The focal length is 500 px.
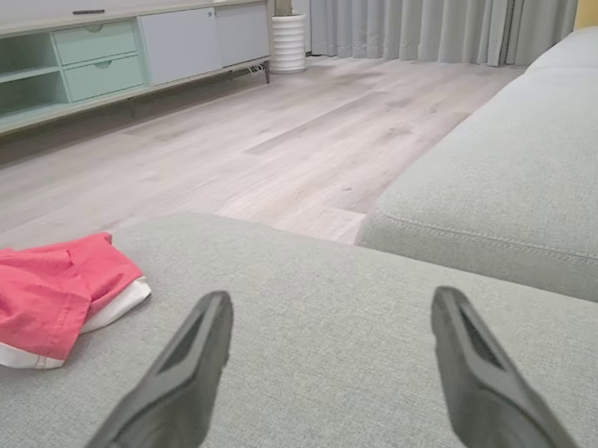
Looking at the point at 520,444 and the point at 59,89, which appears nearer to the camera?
the point at 520,444

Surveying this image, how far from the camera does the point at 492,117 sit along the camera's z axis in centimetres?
95.4

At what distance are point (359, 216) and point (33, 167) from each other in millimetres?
1392

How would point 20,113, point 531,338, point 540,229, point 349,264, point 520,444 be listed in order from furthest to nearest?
1. point 20,113
2. point 540,229
3. point 349,264
4. point 531,338
5. point 520,444

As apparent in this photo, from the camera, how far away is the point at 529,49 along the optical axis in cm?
336.4

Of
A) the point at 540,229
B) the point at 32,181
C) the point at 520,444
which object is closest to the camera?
the point at 520,444

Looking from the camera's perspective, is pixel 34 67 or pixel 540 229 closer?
pixel 540 229

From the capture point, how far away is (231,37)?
2.924m

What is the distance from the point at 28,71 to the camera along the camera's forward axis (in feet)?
6.818

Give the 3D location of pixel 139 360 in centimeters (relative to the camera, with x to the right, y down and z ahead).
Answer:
(-11.7, 10.1, 36.2)

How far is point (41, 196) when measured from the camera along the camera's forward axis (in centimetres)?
174.9

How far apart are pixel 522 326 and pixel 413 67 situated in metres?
3.423

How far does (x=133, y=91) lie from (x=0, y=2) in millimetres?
638

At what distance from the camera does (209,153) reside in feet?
6.694

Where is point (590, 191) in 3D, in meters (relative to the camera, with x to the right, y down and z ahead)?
(0.368, -0.041, 0.609)

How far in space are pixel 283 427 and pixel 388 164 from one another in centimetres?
158.2

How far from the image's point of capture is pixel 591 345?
33.7 cm

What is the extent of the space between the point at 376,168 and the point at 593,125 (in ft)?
3.156

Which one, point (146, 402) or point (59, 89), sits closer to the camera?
point (146, 402)

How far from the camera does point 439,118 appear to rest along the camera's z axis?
7.607ft

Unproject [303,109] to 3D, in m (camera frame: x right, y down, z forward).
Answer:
(0.026, -0.586, 2.611)

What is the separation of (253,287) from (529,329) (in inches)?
9.10

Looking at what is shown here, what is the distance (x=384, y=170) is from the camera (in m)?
1.747
